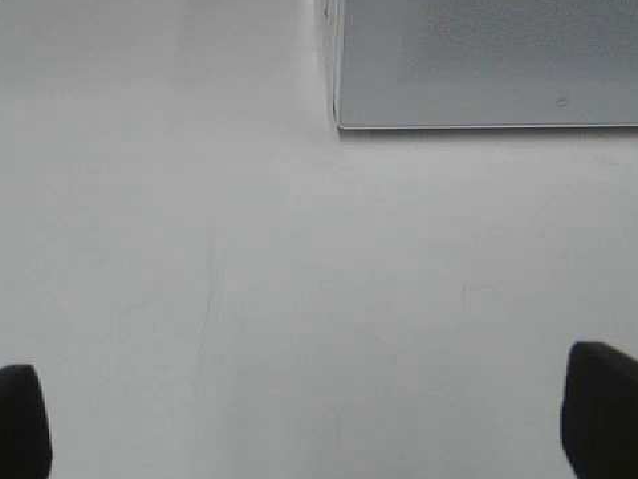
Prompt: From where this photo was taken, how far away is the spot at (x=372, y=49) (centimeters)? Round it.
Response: 47 cm

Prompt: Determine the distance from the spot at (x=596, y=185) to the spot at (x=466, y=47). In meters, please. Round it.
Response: 0.15 m

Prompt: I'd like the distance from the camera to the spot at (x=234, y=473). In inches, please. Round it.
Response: 14 in

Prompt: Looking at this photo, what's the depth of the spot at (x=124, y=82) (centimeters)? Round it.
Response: 59 cm

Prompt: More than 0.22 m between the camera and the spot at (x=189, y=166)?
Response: Yes

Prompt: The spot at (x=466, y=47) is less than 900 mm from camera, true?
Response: Yes

